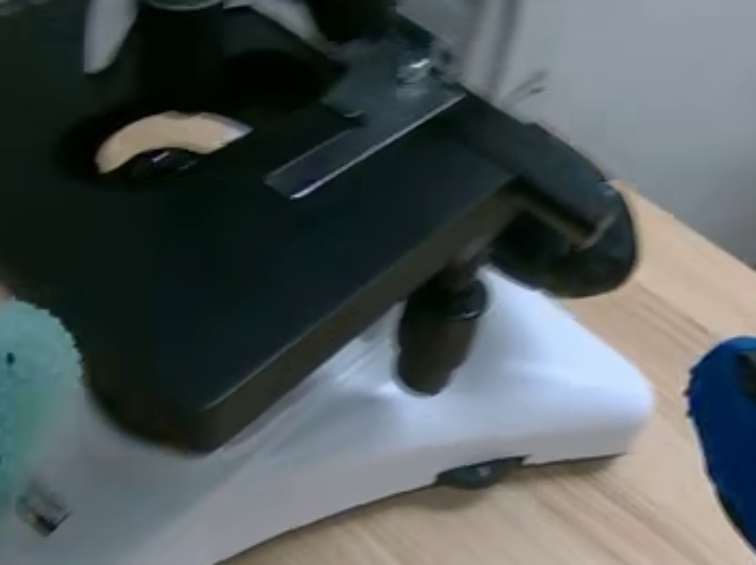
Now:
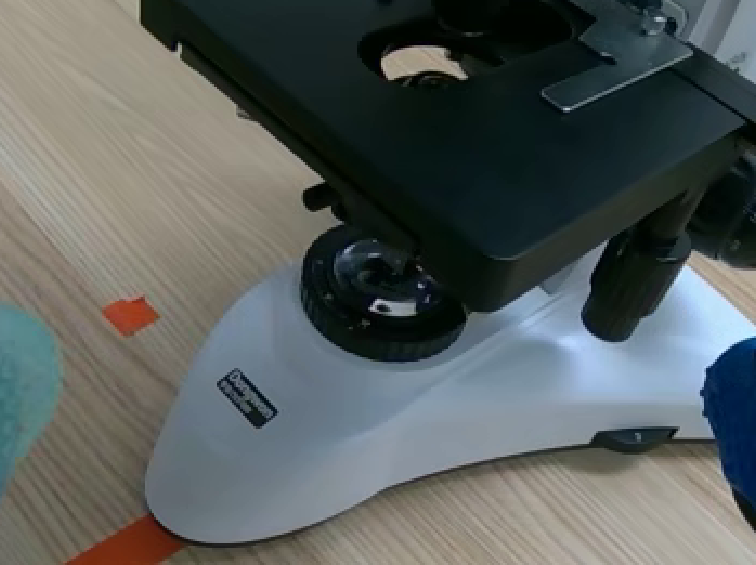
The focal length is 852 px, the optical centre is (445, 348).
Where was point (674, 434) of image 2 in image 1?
[524, 461]
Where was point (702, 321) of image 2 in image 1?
[543, 342]
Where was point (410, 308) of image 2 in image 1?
hidden
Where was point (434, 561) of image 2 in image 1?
out of view
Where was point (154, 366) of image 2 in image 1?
out of view
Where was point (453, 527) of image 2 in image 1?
out of view
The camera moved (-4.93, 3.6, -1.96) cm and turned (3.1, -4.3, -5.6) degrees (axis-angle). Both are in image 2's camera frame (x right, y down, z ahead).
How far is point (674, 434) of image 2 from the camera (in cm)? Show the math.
In image 1: (524, 461)
Lens distortion: small
Without the rotation = (524, 461) rotated by (-3.1, 4.3, 5.6) degrees = (576, 520)
Shift in x = 576 - 674 = -98 px
Pixels from centre = 576 - 445 = 131 px
Depth = (focal length × move right - pixels from centre × move ahead) / shift = (852 × (-4.93) - 131 × (-1.96)) / (-98) = (-4200.36 - (-256.76)) / (-98) = -3943.6 / (-98) = 40.2 cm
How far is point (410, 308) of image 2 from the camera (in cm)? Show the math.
In image 1: hidden, so can't triangulate
Estimated depth ≈ 30.6 cm
